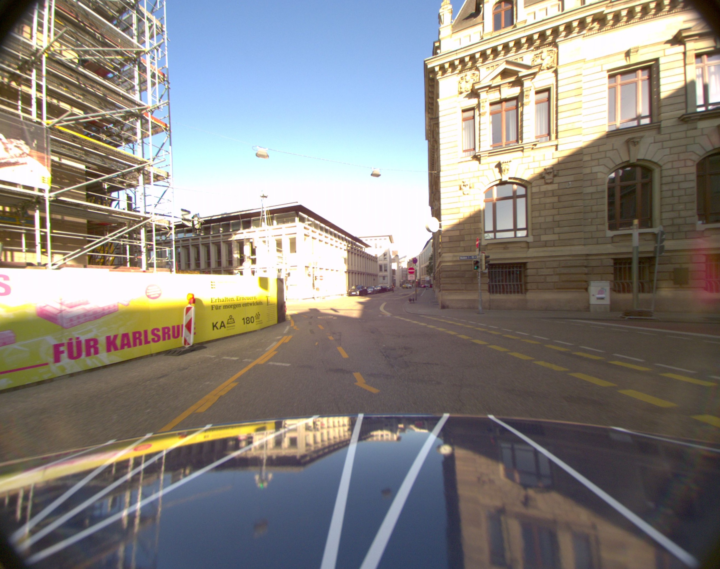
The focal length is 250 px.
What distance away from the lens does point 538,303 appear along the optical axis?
13932mm

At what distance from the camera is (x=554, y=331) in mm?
8478

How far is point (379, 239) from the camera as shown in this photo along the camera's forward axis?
70.6m

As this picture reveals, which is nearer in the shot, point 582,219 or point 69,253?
point 69,253

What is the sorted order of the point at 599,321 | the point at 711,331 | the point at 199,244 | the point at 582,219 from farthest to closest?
the point at 199,244 > the point at 582,219 > the point at 599,321 > the point at 711,331

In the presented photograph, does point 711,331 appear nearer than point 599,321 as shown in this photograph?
Yes

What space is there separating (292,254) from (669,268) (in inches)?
1125

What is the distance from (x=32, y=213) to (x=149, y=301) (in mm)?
4901

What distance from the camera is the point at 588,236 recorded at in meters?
13.3

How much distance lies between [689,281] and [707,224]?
2.73 meters

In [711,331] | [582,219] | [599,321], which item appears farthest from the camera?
[582,219]

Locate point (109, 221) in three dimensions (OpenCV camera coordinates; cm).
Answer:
(-927, -240, 931)

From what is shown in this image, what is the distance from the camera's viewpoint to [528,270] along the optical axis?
14082 millimetres

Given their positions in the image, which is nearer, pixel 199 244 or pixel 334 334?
pixel 334 334

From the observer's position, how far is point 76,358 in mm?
4880

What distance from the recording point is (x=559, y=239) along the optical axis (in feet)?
44.6

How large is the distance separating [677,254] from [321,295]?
29196mm

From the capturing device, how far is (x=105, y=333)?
5.29m

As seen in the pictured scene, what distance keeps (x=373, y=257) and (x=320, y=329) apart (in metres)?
53.8

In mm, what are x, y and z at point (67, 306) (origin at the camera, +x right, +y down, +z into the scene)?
(-5575, 354, 4798)

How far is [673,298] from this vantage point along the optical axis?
12.1m

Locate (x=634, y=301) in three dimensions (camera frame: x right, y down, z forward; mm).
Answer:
(12422, 627, 11490)

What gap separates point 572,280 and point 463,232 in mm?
6095
